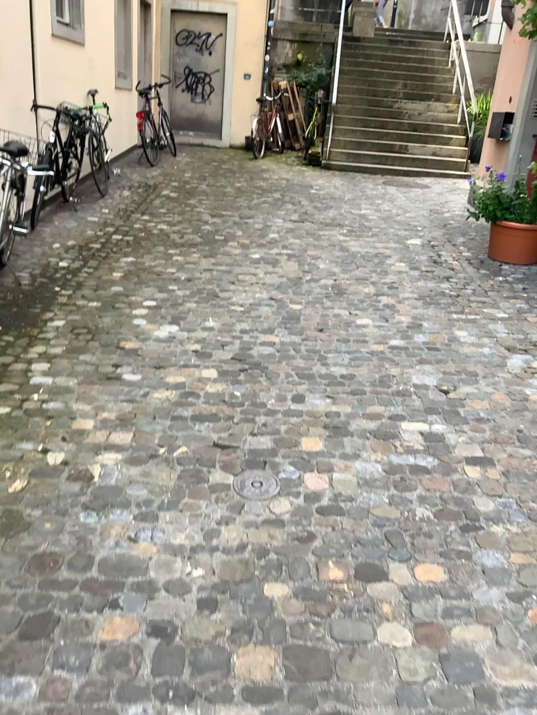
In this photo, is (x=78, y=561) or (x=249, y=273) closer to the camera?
(x=78, y=561)

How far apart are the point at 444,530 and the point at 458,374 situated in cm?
135

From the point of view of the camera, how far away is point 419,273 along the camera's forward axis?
4953 millimetres

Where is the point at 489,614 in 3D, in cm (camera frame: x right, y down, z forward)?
(69, 83, 187)

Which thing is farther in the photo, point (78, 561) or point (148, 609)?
point (78, 561)

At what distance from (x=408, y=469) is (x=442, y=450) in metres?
0.24

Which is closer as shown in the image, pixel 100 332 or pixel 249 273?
pixel 100 332

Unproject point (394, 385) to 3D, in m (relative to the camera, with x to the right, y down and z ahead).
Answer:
(0.68, 0.19, 3.21)

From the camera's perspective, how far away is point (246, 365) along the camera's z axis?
3314 mm

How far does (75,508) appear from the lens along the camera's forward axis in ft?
7.30

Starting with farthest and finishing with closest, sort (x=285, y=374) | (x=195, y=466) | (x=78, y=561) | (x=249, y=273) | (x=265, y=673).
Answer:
(x=249, y=273), (x=285, y=374), (x=195, y=466), (x=78, y=561), (x=265, y=673)

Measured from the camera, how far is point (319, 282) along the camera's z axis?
4.63 metres

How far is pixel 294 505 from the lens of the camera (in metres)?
2.29

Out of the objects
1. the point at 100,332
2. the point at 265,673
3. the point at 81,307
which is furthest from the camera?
the point at 81,307

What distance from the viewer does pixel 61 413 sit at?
280cm

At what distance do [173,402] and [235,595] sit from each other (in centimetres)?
122

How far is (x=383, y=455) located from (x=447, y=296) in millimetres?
2228

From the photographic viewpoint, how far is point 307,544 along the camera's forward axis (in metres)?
2.11

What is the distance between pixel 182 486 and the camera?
7.78 ft

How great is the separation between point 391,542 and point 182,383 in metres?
1.42

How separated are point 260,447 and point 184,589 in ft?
2.73

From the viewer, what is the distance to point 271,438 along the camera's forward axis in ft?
8.84

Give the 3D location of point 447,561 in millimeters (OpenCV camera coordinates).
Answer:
(620, 730, 2059)
